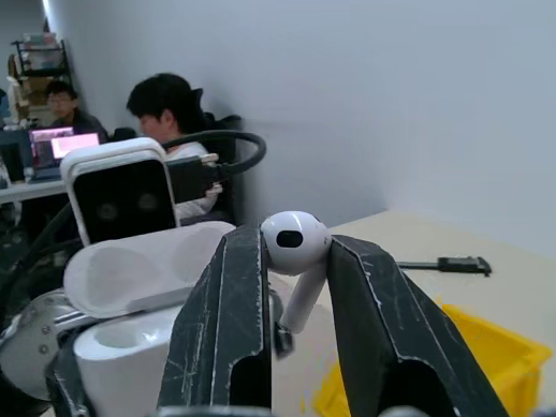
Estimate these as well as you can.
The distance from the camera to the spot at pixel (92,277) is 15 cm.
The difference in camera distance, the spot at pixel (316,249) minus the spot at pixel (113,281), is -6 cm.
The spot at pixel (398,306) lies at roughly 7 cm from the camera.
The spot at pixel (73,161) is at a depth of 18 cm.
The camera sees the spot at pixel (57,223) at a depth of 24 cm.
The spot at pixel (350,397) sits 7 cm from the camera.
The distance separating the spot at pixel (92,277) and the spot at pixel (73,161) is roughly 6 cm.
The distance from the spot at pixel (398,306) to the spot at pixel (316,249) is 3 cm.
